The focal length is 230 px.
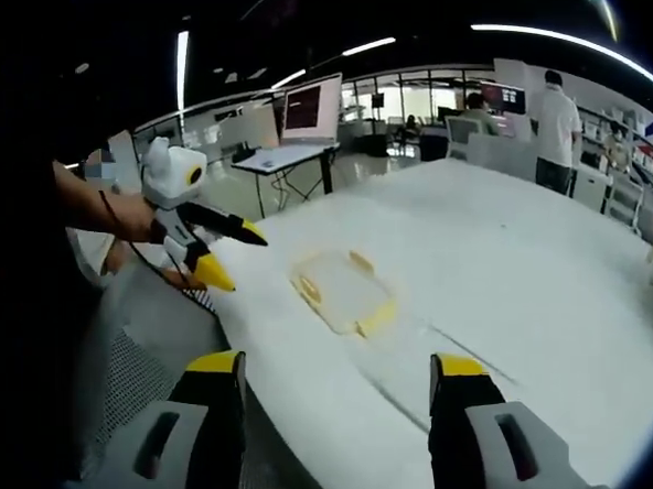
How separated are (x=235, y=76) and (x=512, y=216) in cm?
599.7

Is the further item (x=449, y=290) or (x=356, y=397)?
(x=449, y=290)

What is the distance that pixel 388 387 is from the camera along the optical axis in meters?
0.213

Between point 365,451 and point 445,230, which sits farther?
point 445,230

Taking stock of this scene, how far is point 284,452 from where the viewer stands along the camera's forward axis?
0.162m

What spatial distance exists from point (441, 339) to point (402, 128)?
550.3cm

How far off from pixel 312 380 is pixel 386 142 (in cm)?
533.3

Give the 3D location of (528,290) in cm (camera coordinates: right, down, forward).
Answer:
(33.8, 7.2, 27.6)

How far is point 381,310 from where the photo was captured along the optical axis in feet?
1.023

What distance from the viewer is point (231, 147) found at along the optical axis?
4.729 metres

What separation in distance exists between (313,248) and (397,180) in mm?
511

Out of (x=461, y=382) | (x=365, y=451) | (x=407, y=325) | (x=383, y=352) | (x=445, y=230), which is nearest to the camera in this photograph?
(x=461, y=382)

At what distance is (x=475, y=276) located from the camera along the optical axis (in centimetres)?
33.1

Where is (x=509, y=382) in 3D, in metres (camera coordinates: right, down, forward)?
(0.210, 0.157, 0.171)

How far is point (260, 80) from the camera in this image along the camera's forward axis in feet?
14.960

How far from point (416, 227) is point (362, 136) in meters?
5.078

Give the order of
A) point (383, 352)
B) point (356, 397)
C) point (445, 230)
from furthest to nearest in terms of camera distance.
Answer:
point (445, 230) > point (383, 352) > point (356, 397)

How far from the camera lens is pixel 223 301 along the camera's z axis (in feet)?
1.213

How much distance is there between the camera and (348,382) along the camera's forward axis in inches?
8.90

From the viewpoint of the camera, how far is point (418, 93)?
168.62 inches

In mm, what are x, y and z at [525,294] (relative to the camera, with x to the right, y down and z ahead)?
(324, 78, 272)

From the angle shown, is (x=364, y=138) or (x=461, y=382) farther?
(x=364, y=138)

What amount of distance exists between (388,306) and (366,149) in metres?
5.221
